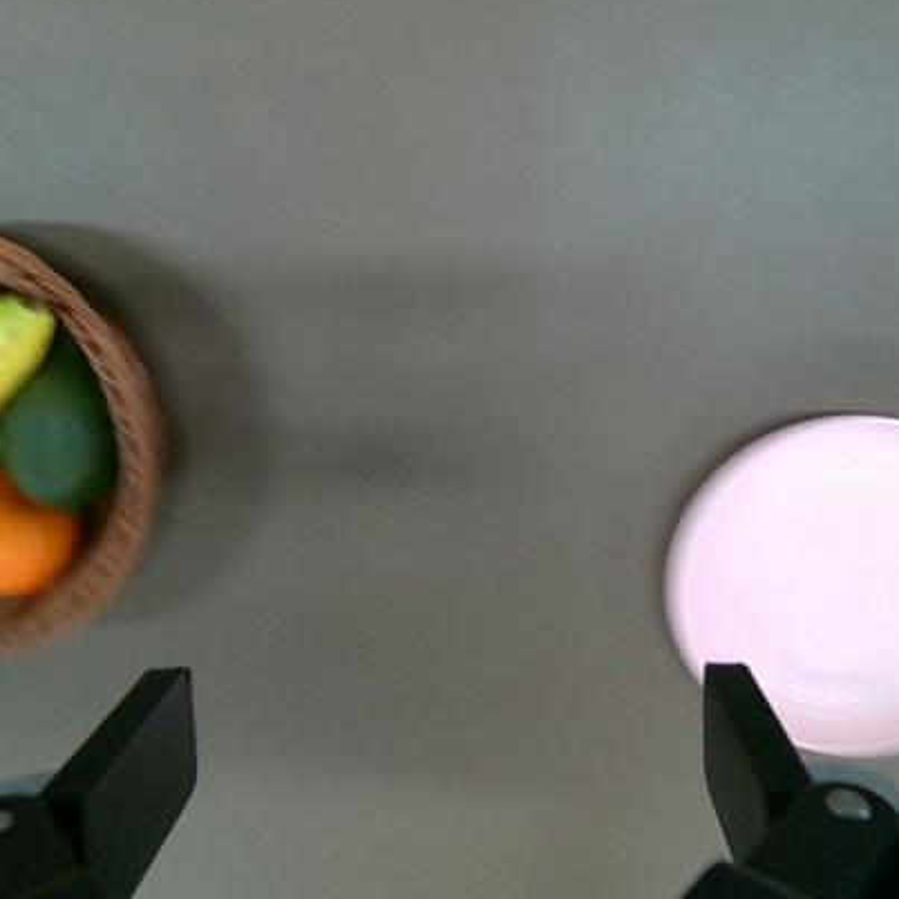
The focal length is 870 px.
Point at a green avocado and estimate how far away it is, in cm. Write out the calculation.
Position in the image: (57, 428)
Endpoints: (25, 492), (102, 390)
Size in pixels = sqrt((102 - 25)^2 + (492 - 390)^2) = 128 px
Real size: about 6.7 cm
Depth = focal length * real size / size in pixels = 870 * 6.7 / 128 = 45.5 cm
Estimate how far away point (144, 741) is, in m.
0.128
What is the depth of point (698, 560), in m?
0.485
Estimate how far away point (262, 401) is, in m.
0.510
